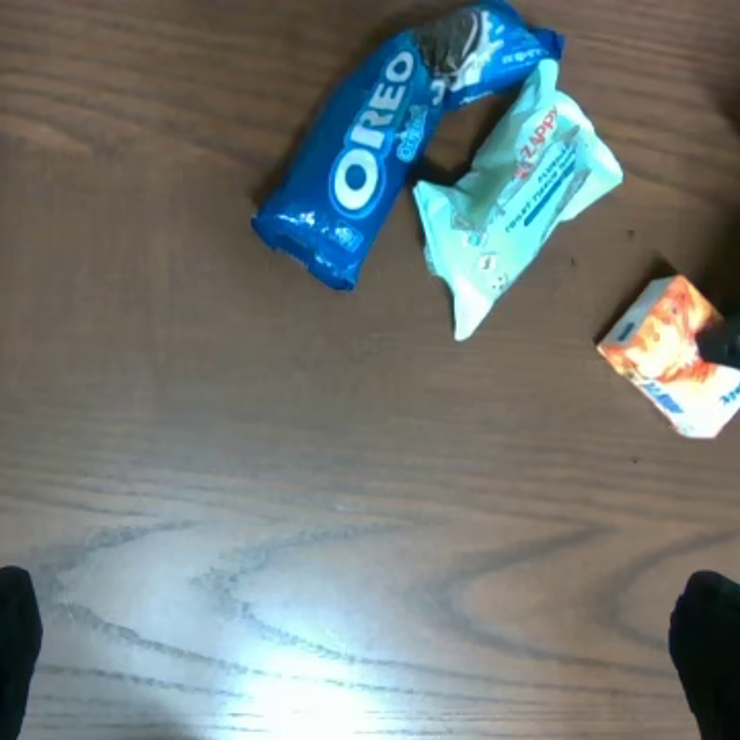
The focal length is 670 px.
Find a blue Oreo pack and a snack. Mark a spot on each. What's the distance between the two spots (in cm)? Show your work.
Blue Oreo pack: at (463, 58), depth ≈ 31.8 cm
Snack: at (545, 167), depth ≈ 32.0 cm
Gap across the image ≈ 6.5 cm
Depth gap = 32.0 - 31.8 = 0.2 cm
Total distance = √(gap across the image² + depth gap²) = √(6.5² + 0.2²) = 6.5 cm
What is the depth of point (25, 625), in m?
0.10
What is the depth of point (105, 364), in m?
0.34
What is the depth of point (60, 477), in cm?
33.2
